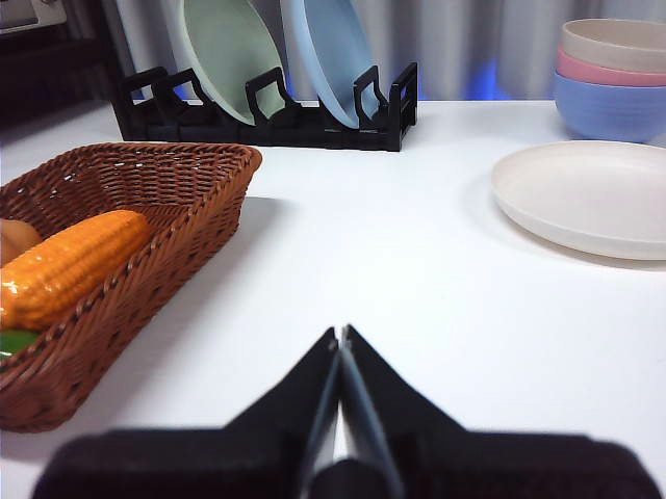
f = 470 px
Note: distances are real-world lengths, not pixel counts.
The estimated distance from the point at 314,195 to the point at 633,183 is thirty centimetres.
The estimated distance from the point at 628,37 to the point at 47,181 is sixty-four centimetres.
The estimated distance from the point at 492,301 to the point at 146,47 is seventy-six centimetres.
